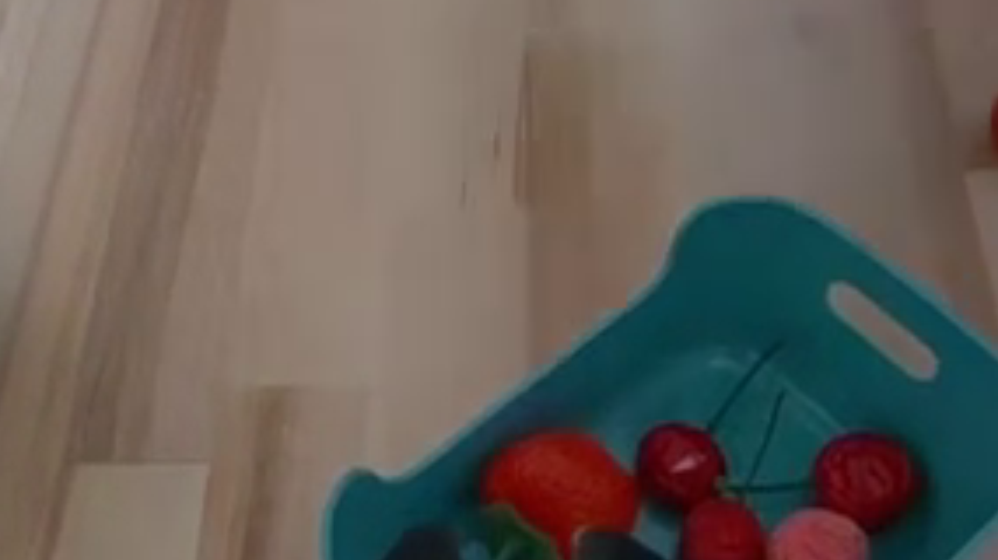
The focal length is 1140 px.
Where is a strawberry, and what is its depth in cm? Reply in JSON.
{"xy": [555, 481], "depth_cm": 28.6}
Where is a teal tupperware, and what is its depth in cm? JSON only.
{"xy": [765, 271], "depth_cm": 31.2}
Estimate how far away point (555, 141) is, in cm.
37.9
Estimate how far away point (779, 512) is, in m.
0.305
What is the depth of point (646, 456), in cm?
30.3
